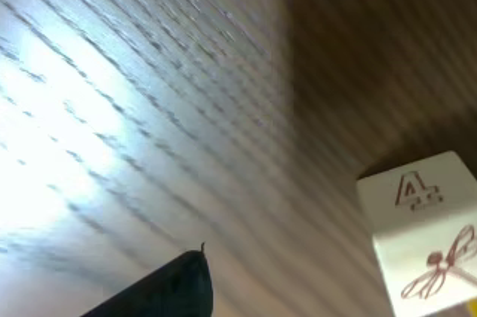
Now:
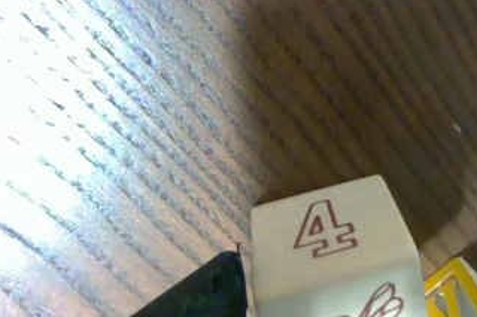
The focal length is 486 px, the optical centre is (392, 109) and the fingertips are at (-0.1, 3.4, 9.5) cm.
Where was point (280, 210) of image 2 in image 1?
[379, 180]
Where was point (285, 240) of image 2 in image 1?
[387, 199]
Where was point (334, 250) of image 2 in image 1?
[426, 205]
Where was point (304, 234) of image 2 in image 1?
[401, 195]
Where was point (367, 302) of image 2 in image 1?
[454, 241]
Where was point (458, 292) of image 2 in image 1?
out of view
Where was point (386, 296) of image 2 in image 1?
[468, 237]
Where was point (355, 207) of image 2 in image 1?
[437, 174]
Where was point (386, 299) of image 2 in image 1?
[468, 239]
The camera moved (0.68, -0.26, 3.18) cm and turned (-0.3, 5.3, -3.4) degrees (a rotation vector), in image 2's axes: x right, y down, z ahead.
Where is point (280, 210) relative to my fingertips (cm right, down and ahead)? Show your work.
In image 1: (379, 180)
Lens distortion: small
With the camera's turn undone = (379, 180) rotated by (0.3, -5.3, 3.4) degrees = (330, 176)
Shift in x = 330 − 280 = 50 px
Pixels from centre = 330 − 392 = -62 px
Depth = (focal length × move right − pixels from centre × move ahead) ÷ shift = (486 × 0.68 − (-62) × 3.18) ÷ 50 = (330.48 − (-197.16)) ÷ 50 = 527.64 ÷ 50 = 10.6 cm
Right of the camera = (x − centre x) × depth ÷ focal length = (280 − 392) × 10.6 ÷ 486 = -2.4 cm
Down from the camera = (y − centre y) × depth ÷ focal length = (210 − 109) × 10.6 ÷ 486 = 2.2 cm
Offset = (right, down, depth) − fingertips = (-2.4, 2.2, 10.6) − (-0.1, 3.4, 9.5) = (-2.3, -1.2, 1.1) cm
Between the fingers? maybe
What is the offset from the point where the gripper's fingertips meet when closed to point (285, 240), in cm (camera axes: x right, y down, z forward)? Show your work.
In image 1: (387, 199)
Lens distortion: small
With the camera's turn undone = (387, 199) rotated by (0.3, -5.3, 3.4) degrees = (337, 195)
Shift in x = 337 − 285 = 52 px
Pixels from centre = 337 − 392 = -55 px
Depth = (focal length × move right − pixels from centre × move ahead) ÷ shift = (486 × 0.68 − (-55) × 3.18) ÷ 52 = (330.48 − (-174.9)) ÷ 52 = 505.38 ÷ 52 = 9.7 cm
Right of the camera = (x − centre x) × depth ÷ focal length = (285 − 392) × 9.7 ÷ 486 = -2.1 cm
Down from the camera = (y − centre y) × depth ÷ focal length = (240 − 109) × 9.7 ÷ 486 = 2.6 cm
Offset = (right, down, depth) − fingertips = (-2.1, 2.6, 9.7) − (-0.1, 3.4, 9.5) = (-2.0, -0.8, 0.2) cm
Between the fingers? maybe
